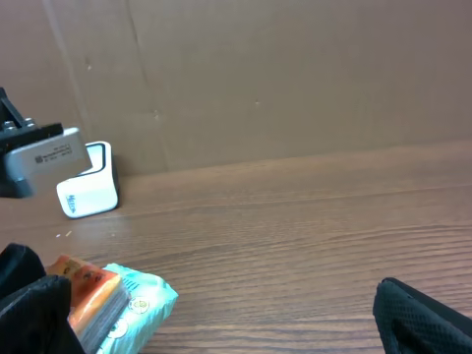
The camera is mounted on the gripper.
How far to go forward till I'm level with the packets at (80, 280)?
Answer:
2.9 inches
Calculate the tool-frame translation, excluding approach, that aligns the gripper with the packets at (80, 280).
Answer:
Left by 3.3 inches, then down by 2.5 inches
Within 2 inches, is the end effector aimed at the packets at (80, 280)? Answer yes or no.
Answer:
No
